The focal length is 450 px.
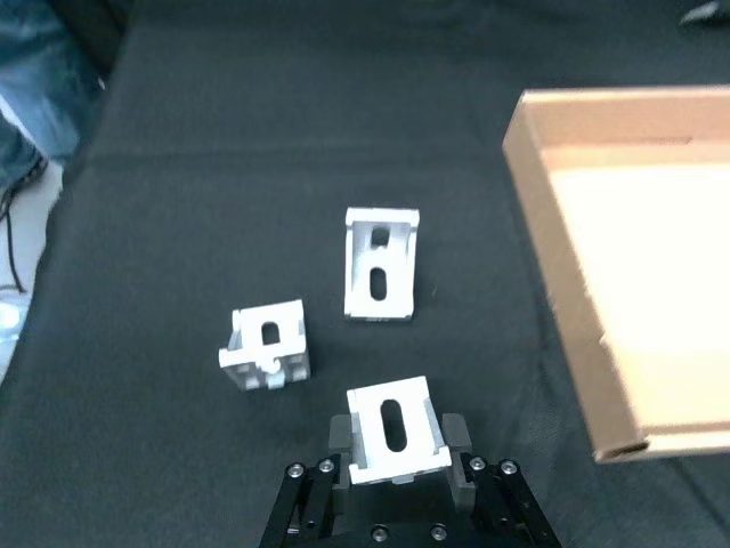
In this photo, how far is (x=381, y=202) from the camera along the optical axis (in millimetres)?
272

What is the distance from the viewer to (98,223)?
25.7 cm

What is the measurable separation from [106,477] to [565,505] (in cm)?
20.3

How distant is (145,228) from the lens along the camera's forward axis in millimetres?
256

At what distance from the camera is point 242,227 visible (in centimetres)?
25.9

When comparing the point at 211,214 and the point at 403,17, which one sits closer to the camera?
the point at 211,214

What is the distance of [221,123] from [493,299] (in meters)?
0.207

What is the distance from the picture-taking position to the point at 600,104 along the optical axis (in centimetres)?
27.1

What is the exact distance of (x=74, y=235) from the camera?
25.2 cm

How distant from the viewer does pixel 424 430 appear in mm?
154

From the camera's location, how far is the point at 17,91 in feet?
2.418

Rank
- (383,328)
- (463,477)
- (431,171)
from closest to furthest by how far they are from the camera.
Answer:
1. (463,477)
2. (383,328)
3. (431,171)

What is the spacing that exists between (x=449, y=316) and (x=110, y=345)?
17.4 cm

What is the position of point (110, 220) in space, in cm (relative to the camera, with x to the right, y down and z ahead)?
(-14.7, -3.1, 25.8)

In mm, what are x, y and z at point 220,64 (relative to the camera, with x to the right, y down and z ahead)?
(-104, -153, 324)

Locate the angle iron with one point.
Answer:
[394,429]

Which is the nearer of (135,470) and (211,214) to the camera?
(135,470)

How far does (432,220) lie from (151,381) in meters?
0.174
